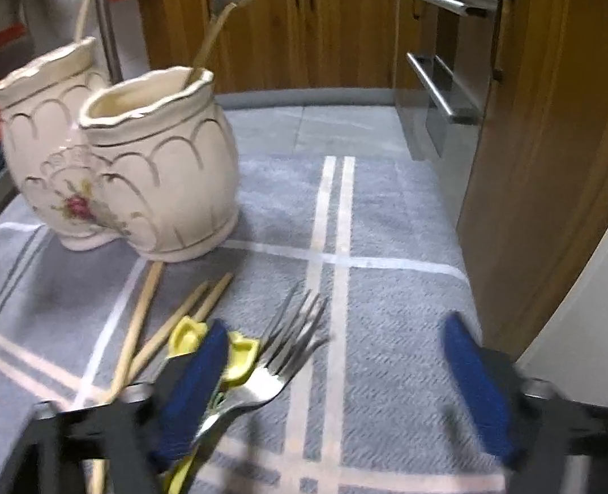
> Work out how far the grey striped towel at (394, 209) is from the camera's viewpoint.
221 millimeters
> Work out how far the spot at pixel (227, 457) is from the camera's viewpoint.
122 millimeters
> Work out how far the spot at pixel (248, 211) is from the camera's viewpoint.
232 millimeters
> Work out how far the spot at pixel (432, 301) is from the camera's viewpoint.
168 millimeters
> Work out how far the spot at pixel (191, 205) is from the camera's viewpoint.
175 millimeters
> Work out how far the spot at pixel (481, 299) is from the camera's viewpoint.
541 millimeters
